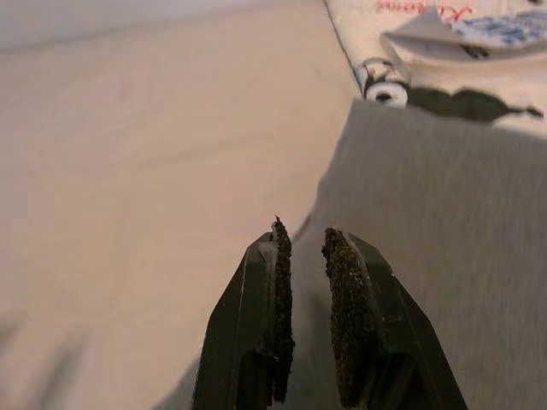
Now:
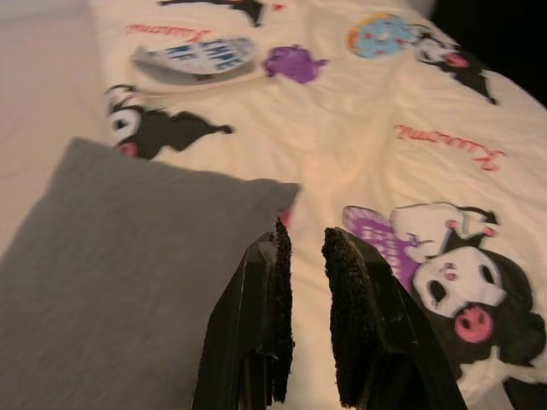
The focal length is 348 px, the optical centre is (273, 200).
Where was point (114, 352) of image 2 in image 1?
out of view
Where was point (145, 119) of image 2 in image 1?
[416, 93]
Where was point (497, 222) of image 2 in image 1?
out of view
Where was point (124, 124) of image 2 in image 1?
[391, 96]
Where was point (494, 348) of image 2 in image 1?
out of view
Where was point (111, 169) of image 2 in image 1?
[448, 126]
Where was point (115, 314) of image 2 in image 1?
out of view
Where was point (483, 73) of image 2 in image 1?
out of view
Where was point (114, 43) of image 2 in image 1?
[359, 21]
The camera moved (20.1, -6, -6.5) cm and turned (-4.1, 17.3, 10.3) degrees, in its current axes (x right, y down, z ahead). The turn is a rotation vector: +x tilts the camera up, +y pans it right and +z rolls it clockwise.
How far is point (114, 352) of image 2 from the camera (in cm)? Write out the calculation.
Match in image 1: out of view, so can't triangulate
Depth by eye ≈ 24.0 cm
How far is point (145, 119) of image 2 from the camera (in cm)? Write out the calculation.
Match in image 1: (416, 93)
Lens distortion: small
With the camera's turn undone = (416, 93) rotated by (4.1, -17.3, -10.3) degrees = (284, 59)
Parallax in x = 284 - 145 = 139 px
Pixels from centre = 284 - 273 = 11 px
Depth = (focal length · move right - pixels from centre · move ahead) / parallax = (348 · 20.1 - 11 · (-6.5)) / 139 = (6994.8 - (-71.5)) / 139 = 7066.3 / 139 = 50.8 cm
